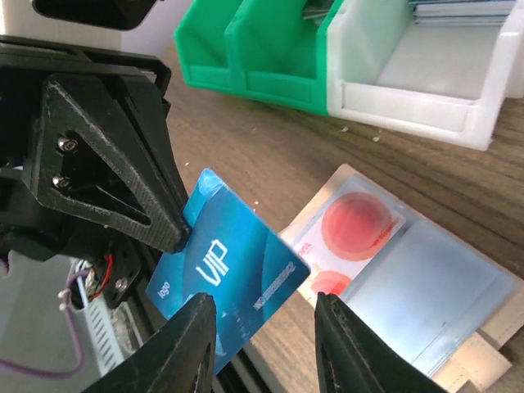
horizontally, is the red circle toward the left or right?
right
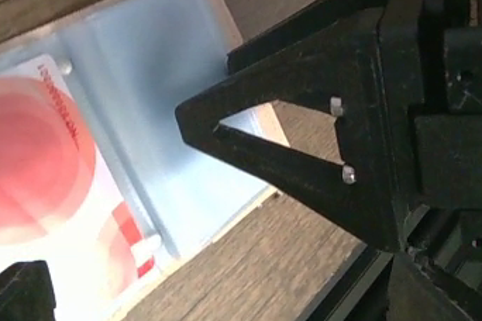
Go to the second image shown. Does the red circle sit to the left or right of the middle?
left
